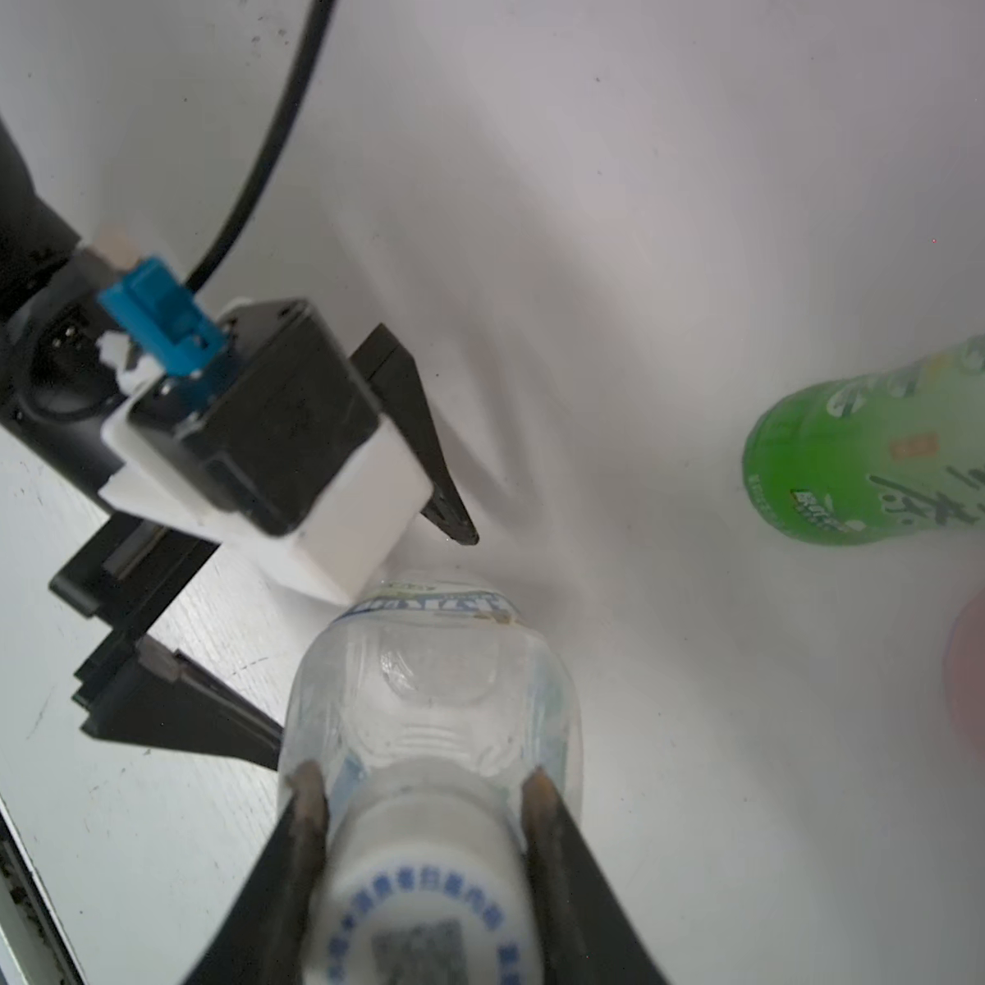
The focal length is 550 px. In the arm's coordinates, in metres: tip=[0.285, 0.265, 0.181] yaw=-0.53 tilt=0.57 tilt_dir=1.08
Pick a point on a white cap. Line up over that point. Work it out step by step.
White cap: at (426, 904)
Spot straight below the gripper: (425, 804)
Offset right in the picture: about 0.001 m
Offset up in the picture: about 0.001 m
Picture right, in the arm's axes = (cos(yaw), sin(yaw)) = (cos(-0.53), sin(-0.53)) = (0.863, -0.506)
Picture up, in the arm's axes = (-sin(yaw), cos(yaw)) = (0.506, 0.863)
Move = offset right * picture right + offset up * picture up = 0.001 * (0.863, -0.506) + 0.001 * (0.506, 0.863) = (0.001, 0.000) m
Target = tip + move = (0.285, 0.265) + (0.001, 0.000) = (0.286, 0.265) m
Length of the move = sqrt(0.001^2 + 0.000^2) = 0.001 m
Already lined up (within 0.02 m)? 0.001 < 0.02, so yes
